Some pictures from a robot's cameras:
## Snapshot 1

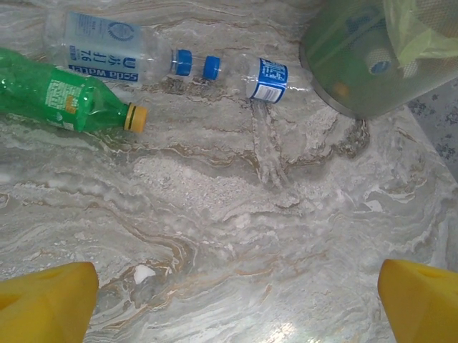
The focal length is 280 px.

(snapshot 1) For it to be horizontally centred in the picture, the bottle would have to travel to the right.
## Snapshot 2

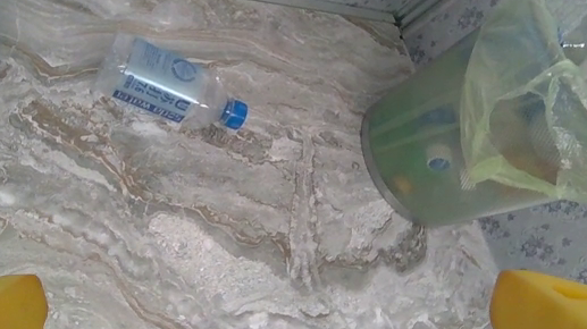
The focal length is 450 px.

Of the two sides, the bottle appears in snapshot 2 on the left.
